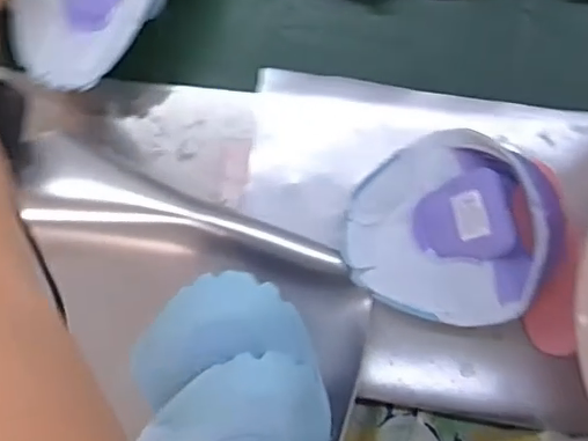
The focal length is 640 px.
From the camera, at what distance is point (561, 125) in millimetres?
499

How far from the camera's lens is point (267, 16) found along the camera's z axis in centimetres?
56.7

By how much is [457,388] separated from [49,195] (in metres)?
0.35

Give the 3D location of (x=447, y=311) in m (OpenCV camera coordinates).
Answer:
(0.115, 0.068, 0.479)

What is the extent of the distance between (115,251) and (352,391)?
215mm

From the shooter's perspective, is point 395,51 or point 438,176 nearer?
point 438,176

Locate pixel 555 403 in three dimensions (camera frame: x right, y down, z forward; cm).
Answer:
(20.9, 14.6, 51.3)

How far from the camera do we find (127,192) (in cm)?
50.6

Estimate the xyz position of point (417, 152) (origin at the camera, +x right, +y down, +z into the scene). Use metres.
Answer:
(0.097, -0.053, 0.498)

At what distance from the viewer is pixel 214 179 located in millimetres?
543

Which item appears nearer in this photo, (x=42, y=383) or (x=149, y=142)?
(x=42, y=383)

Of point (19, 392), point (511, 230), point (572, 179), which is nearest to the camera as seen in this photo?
point (19, 392)

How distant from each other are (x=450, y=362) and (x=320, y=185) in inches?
7.03

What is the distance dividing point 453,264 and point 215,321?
0.18 meters

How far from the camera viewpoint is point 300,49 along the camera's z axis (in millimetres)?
573

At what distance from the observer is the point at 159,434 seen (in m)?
0.47

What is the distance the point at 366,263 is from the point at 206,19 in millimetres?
272

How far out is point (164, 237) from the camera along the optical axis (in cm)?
50.3

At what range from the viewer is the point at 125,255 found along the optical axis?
0.49m

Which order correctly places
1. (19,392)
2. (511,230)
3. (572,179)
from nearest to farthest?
(19,392) → (511,230) → (572,179)

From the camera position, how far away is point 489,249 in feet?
1.56

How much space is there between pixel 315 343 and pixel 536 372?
0.582 feet

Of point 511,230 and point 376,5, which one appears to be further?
point 376,5
